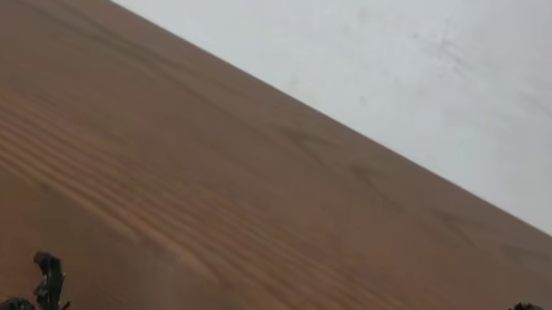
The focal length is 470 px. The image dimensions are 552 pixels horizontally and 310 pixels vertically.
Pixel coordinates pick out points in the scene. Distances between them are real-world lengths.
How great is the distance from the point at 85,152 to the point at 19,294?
13.8cm

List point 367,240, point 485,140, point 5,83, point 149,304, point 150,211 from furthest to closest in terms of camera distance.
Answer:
point 485,140 > point 367,240 > point 5,83 > point 150,211 > point 149,304

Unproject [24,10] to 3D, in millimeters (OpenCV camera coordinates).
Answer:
(-266, -152, 499)

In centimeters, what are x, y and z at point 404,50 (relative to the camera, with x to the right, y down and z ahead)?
(15.6, -12.8, 57.7)

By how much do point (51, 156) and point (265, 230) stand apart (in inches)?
6.78

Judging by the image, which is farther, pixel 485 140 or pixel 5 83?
pixel 485 140

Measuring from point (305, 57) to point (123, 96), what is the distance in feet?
0.813

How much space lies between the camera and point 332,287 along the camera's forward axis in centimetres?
36.6

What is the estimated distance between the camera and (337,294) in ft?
1.187

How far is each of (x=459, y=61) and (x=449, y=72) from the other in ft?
0.054

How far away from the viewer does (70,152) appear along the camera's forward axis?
360mm

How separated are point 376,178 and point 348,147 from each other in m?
0.056

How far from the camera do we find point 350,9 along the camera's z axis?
56.9 centimetres

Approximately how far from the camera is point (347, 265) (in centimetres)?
39.5

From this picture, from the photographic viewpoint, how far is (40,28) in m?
0.484

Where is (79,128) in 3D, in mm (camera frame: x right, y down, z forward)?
(-160, -21, 385)

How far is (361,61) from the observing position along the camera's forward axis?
593 mm

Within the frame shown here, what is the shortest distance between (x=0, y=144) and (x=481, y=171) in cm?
55.2

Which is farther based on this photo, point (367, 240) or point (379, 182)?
point (379, 182)

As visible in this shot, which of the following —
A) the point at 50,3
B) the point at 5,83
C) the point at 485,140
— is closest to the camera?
the point at 5,83

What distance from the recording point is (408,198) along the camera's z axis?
0.541m

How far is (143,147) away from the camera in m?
0.402

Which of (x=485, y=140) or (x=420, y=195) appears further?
(x=485, y=140)
